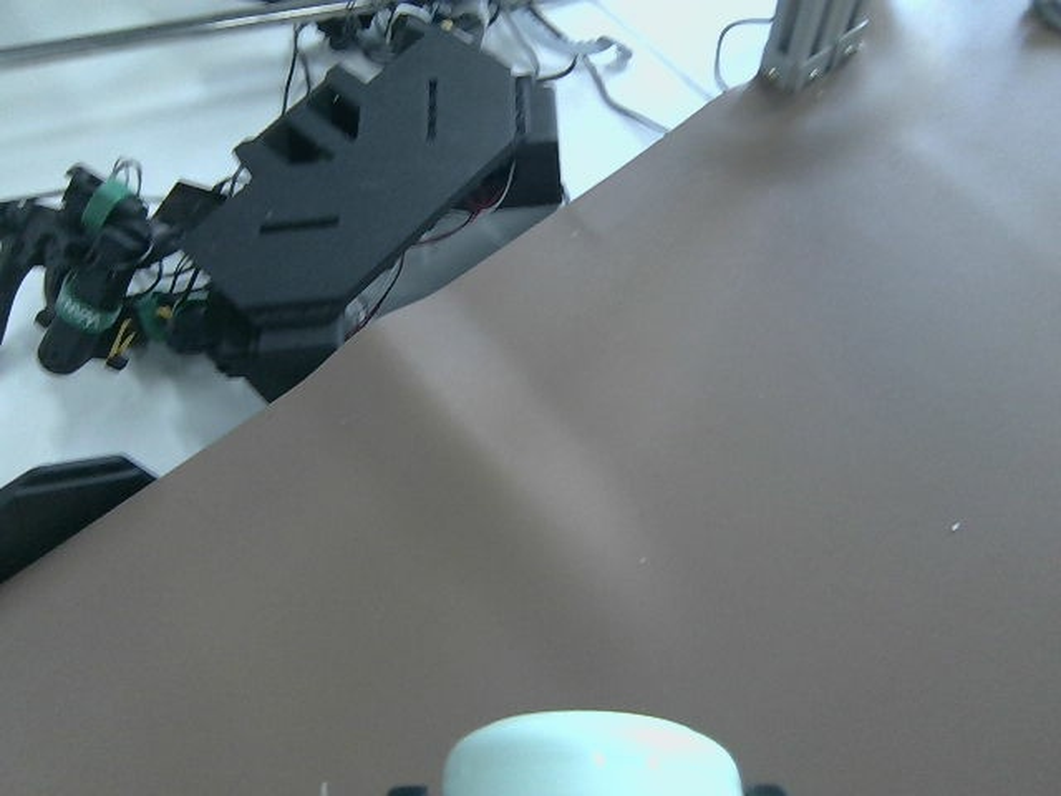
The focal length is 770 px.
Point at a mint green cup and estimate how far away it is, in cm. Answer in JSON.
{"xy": [589, 755], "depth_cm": 13.1}
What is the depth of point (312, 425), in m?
0.459
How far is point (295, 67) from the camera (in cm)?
72.9
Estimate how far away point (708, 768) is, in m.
0.138
